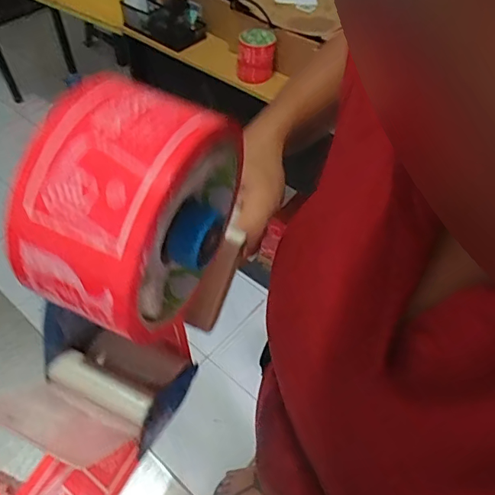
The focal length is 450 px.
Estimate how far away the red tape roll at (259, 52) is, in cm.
103.0
